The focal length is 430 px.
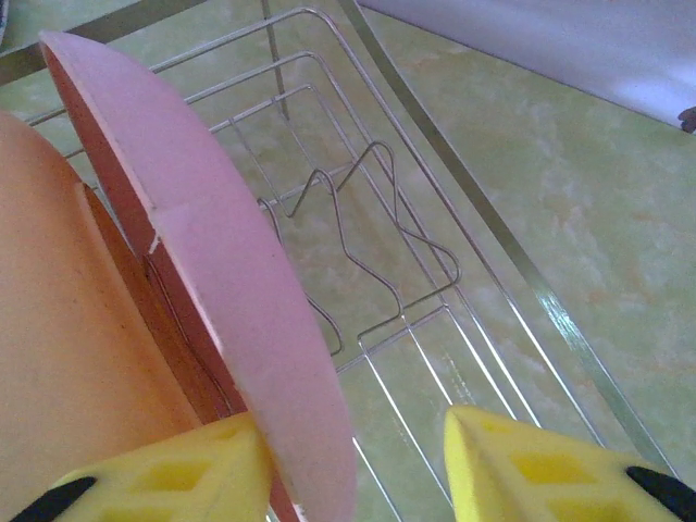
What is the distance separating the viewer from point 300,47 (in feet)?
1.029

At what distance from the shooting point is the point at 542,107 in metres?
0.322

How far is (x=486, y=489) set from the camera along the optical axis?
0.065 m

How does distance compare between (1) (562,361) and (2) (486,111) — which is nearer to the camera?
(1) (562,361)

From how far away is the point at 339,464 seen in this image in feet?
0.308

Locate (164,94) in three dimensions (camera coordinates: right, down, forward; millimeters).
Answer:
(-42, -38, 95)

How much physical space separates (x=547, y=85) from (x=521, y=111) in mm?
33

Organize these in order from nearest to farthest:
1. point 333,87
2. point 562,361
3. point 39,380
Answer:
point 39,380
point 562,361
point 333,87

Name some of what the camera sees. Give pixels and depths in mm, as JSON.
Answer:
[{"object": "table", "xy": [587, 196], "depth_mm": 311}]

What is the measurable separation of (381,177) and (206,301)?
0.784 feet

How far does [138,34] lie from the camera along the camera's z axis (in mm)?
304

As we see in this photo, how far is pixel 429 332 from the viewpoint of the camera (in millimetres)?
281

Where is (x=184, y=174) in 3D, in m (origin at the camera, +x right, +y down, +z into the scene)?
(-0.033, -0.017, 0.083)

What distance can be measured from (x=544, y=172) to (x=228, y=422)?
0.299 meters

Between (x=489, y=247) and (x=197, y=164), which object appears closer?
(x=197, y=164)

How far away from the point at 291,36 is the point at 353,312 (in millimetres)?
210

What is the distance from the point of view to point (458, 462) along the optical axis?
0.082 metres

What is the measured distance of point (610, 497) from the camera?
0.057 m
